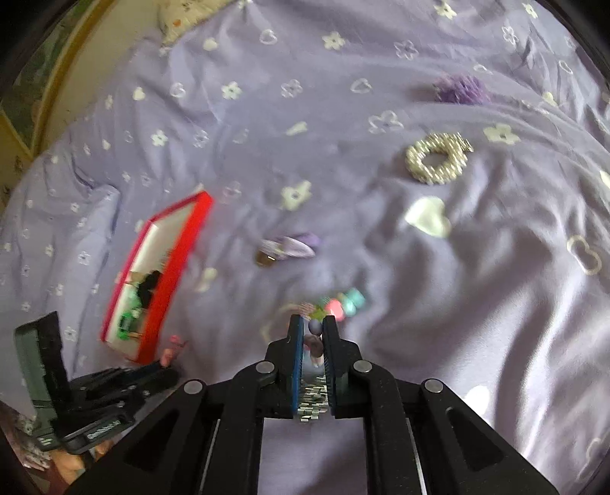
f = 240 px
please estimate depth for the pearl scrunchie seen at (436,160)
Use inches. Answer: 7.1 in
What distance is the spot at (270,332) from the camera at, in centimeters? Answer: 16.7 cm
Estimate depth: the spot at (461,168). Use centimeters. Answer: 16.2 cm
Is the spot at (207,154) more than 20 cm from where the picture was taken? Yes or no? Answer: yes
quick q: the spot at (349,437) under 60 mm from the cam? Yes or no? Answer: no
